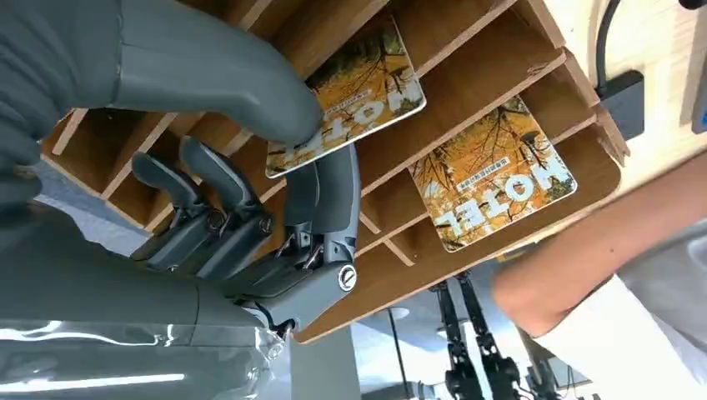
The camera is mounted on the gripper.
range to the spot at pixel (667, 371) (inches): 16.1
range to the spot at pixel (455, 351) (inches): 78.8
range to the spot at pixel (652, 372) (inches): 16.4
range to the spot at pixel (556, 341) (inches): 18.3
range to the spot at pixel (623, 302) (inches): 16.3
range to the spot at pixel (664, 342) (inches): 16.0
